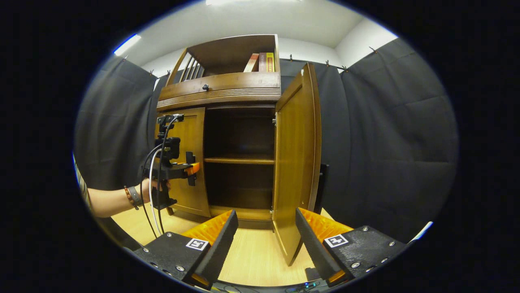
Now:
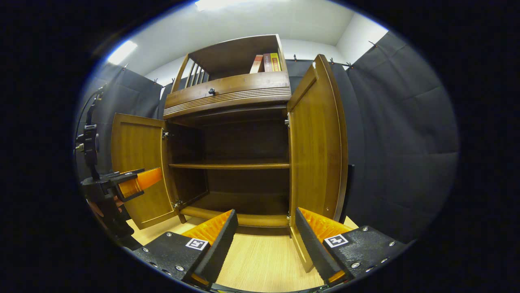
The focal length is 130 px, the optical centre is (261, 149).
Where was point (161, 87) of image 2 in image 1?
[156, 78]
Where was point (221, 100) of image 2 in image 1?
[214, 96]
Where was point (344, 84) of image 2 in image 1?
[336, 87]
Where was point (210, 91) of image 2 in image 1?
[204, 87]
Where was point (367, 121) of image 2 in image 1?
[355, 124]
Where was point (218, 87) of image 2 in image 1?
[212, 84]
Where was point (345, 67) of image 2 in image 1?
[340, 70]
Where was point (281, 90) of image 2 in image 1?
[272, 90]
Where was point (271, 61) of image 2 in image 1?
[266, 60]
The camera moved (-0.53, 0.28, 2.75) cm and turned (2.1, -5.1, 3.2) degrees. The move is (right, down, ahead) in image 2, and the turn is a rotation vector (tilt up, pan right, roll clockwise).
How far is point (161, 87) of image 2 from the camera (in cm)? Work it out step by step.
Match in image 1: (156, 78)
Lens distortion: too large to triangulate
Depth by eye ≈ 108.1 cm
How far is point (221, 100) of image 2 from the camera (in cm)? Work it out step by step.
Match in image 1: (214, 96)
Lens distortion: too large to triangulate
Depth by eye ≈ 44.7 cm
